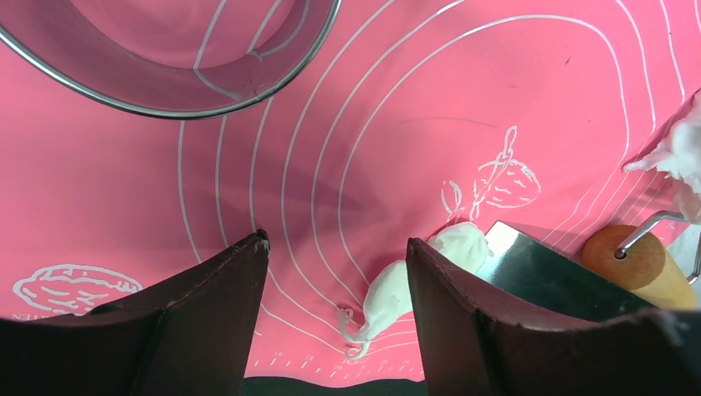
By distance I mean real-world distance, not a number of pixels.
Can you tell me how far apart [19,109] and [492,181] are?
0.572 feet

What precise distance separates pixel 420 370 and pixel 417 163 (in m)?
0.17

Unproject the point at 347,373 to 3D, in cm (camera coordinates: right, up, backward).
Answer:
(-0.2, -11.3, -23.0)

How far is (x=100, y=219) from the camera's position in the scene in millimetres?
125

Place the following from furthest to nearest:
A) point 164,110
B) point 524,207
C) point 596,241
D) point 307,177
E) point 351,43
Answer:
point 596,241
point 524,207
point 307,177
point 351,43
point 164,110

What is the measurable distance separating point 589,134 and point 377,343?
161 millimetres

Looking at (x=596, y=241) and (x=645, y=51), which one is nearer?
(x=645, y=51)

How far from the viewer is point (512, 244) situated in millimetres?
198

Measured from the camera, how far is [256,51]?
108 mm

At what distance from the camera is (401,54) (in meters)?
0.12

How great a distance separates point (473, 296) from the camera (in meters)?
0.08

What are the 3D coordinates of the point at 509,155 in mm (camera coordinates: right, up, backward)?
(72, 19, -164)

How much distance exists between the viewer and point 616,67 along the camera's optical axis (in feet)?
0.50

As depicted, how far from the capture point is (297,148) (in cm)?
13.2

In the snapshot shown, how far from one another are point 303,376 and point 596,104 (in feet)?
0.69

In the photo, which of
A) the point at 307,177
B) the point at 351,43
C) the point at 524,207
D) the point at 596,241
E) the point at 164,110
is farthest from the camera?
the point at 596,241

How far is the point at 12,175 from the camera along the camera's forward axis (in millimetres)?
109

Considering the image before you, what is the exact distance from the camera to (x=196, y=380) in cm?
8.3

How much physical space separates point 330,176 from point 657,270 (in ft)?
0.61

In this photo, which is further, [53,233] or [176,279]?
[53,233]

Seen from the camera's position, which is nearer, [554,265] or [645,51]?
[645,51]

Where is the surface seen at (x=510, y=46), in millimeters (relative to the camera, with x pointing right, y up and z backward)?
(59, 56, -133)

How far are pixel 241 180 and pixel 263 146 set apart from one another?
0.02 m
